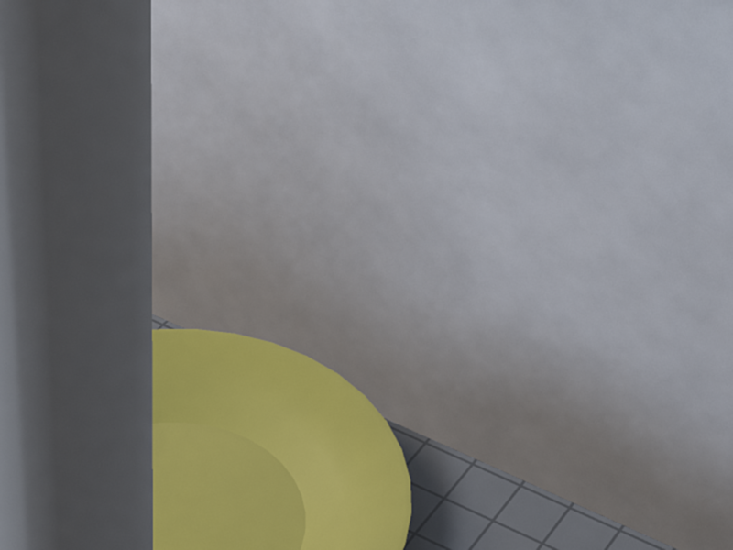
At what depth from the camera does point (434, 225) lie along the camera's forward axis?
4.250ft

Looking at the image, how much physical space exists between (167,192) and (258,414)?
1.281ft

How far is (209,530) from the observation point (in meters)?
1.009

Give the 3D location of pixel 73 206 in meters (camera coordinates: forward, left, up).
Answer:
(0.401, 0.056, 0.013)

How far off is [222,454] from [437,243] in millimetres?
301

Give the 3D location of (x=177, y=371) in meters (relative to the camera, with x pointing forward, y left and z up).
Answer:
(1.079, 0.097, -0.050)

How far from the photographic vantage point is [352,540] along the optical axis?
99.3 cm

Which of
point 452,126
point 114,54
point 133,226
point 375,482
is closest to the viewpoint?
point 114,54

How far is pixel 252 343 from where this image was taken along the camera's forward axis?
108.3 cm

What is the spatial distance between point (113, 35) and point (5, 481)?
0.339 ft

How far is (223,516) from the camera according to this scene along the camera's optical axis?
3.333 feet

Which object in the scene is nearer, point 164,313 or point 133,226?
point 133,226

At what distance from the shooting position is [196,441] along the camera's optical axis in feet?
3.459

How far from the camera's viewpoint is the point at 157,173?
141.7cm

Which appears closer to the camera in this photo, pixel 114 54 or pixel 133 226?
pixel 114 54

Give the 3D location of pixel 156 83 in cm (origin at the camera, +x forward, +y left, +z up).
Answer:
(136.5, 13.7, 12.4)

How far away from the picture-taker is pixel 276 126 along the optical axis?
4.343 feet

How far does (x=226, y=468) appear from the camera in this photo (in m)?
1.040

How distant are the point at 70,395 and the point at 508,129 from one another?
0.806 meters

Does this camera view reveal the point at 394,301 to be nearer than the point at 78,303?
No

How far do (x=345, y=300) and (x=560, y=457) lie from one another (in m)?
0.174

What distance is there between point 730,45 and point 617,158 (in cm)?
11.4

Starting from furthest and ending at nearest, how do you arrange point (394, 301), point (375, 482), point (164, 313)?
point (164, 313) > point (394, 301) > point (375, 482)
